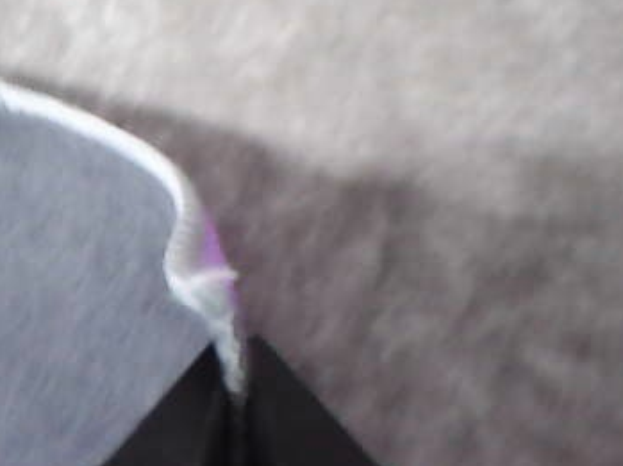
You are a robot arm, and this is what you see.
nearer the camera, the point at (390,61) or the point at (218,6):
The point at (390,61)
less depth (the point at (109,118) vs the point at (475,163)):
The point at (475,163)
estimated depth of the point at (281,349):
14.2 centimeters
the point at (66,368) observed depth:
17.5 centimeters
